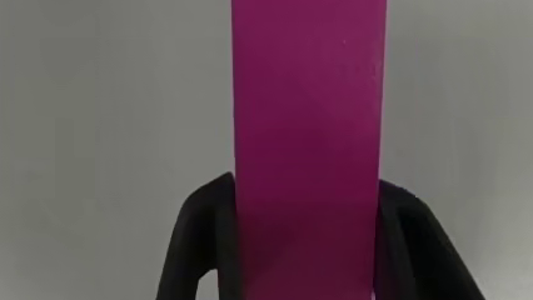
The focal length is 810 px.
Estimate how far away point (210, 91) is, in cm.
16.1
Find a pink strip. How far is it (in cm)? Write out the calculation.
Pixel: (314, 48)
Edges: (235, 198), (378, 198)
Size in the image = 378 − 235 = 143 px
True size ≈ 2.0 cm
Distance = focal length × true size / size in the image = 810 × 2.0 / 143 = 11.3 cm
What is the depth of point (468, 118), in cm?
15.9
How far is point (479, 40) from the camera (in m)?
0.15
